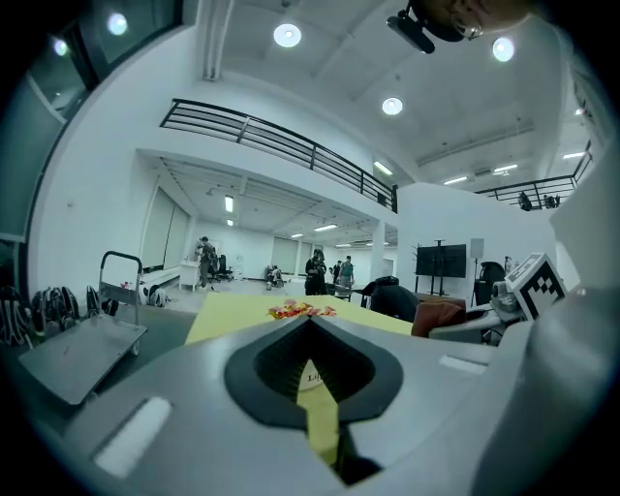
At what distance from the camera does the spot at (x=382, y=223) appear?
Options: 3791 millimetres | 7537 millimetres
3791 millimetres
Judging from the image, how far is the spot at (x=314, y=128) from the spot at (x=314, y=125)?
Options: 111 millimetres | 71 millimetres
111 millimetres
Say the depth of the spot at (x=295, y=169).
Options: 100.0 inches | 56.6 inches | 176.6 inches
100.0 inches
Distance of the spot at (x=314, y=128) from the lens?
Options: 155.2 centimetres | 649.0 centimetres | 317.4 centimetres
317.4 centimetres
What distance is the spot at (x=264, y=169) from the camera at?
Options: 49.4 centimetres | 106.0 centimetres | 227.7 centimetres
227.7 centimetres
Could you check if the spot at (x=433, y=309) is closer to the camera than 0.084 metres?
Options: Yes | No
No
